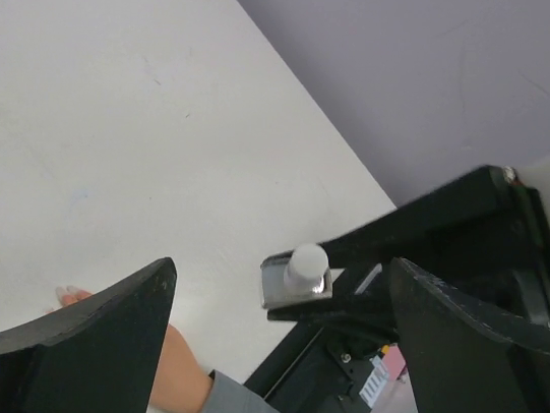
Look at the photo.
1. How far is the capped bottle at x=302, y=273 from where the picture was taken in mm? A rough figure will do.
Approximately 173 millimetres.
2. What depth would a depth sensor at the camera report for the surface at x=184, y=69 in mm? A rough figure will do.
Approximately 653 millimetres.
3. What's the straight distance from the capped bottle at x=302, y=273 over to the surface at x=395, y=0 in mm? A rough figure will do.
Approximately 659 millimetres.
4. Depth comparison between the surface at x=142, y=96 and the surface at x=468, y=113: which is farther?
The surface at x=468, y=113.
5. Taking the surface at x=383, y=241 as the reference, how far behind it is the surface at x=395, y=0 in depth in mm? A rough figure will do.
Approximately 484 millimetres.
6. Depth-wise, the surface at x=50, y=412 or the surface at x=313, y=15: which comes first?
The surface at x=50, y=412.
